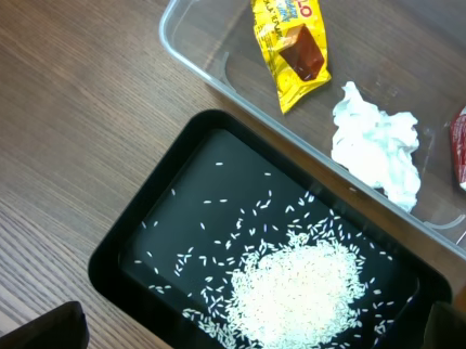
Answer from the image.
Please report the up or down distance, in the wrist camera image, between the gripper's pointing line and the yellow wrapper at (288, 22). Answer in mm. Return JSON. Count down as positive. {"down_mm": -74}
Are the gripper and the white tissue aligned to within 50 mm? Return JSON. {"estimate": false}
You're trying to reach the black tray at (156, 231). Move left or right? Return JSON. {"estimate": "left"}
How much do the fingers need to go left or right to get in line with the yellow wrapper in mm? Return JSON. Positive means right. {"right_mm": 22}
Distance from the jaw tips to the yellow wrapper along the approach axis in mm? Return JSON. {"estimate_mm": 233}
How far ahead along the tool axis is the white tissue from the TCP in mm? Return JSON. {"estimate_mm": 217}
